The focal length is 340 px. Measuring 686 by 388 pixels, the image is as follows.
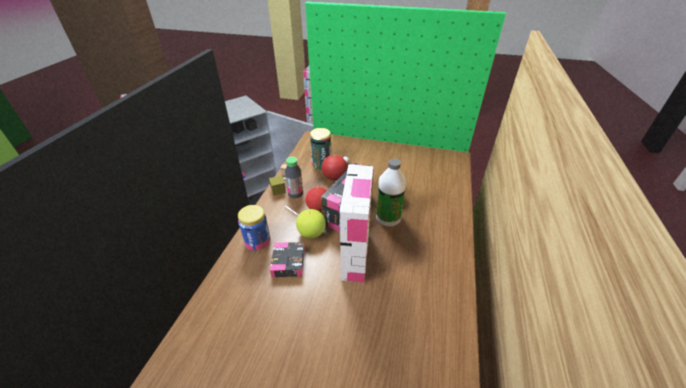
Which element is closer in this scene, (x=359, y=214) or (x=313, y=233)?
(x=359, y=214)

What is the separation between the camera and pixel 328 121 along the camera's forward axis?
1.412 m

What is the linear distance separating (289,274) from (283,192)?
1.024ft

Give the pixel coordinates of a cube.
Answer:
(277,185)

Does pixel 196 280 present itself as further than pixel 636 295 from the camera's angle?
Yes

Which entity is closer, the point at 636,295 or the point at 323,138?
the point at 636,295

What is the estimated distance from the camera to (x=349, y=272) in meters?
0.773

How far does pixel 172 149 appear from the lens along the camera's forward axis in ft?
3.648

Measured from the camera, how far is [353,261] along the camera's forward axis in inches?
29.42

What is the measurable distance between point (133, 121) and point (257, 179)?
1368mm

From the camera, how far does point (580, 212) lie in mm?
508

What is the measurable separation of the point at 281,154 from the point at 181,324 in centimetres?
145.9

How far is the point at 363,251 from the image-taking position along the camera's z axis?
72.3cm

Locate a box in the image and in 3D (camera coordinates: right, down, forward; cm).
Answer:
[355, 222], at (2.5, 5.6, 67.1)

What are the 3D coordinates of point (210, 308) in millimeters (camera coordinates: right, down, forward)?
(-286, 248, 743)

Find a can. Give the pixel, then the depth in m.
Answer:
(319, 146), 1.072 m

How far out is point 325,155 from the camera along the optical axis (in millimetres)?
1098

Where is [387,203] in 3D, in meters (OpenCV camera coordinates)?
(0.115, 0.024, 0.882)

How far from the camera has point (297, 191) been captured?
1010 millimetres

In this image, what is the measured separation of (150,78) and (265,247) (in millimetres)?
1884
